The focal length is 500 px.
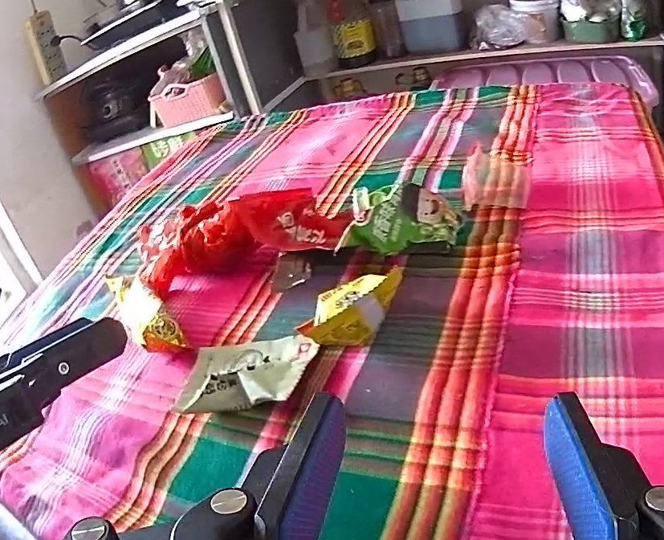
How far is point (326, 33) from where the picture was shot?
1241 millimetres

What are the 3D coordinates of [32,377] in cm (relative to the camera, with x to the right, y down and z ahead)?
(-12.0, 3.9, 16.5)

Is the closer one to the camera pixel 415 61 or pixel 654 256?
pixel 654 256

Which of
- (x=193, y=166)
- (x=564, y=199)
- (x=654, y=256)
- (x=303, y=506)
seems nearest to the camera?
(x=303, y=506)

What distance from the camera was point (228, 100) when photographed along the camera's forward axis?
1.13 metres

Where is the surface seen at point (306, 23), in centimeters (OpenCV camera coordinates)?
(-9.7, -66.0, 122.6)

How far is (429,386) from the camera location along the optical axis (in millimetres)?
221

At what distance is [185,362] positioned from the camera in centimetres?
29.6

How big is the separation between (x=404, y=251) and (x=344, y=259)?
4.3cm

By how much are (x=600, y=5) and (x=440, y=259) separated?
3.496ft

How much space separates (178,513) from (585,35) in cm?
124.9

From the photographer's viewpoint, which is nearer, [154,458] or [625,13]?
[154,458]

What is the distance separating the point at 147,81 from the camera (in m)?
1.35

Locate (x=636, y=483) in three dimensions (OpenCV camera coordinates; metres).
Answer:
(0.054, 0.039, 0.071)

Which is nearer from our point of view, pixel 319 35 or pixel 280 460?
pixel 280 460

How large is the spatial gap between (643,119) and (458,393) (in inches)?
13.31

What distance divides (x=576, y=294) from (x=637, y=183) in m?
0.12

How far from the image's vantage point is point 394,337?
256mm

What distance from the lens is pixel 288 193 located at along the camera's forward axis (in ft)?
1.22

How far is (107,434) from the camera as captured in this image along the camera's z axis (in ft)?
0.86

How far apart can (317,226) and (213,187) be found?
219mm

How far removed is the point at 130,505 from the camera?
219 millimetres

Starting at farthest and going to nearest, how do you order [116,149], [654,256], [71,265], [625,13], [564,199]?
[116,149] > [625,13] > [71,265] > [564,199] > [654,256]
